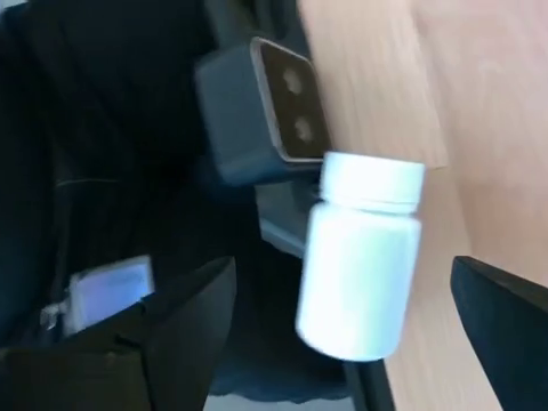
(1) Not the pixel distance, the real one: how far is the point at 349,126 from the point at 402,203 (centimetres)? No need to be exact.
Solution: Approx. 5 centimetres.
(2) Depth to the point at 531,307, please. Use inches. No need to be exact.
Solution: Approx. 3 inches.
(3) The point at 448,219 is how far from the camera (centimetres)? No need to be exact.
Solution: Approx. 13 centimetres.
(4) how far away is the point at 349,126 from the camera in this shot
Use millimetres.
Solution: Approx. 144 millimetres.
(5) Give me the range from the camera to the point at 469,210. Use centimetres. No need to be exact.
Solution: Approx. 13 centimetres.
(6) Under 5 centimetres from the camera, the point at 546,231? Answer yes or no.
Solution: No.
